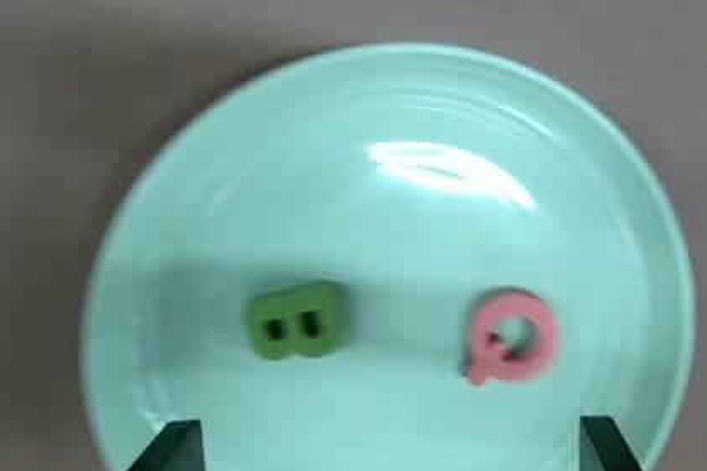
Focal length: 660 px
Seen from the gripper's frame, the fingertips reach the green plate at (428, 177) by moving 0.4 inches to the right, 2.3 inches up and 2.6 inches forward.
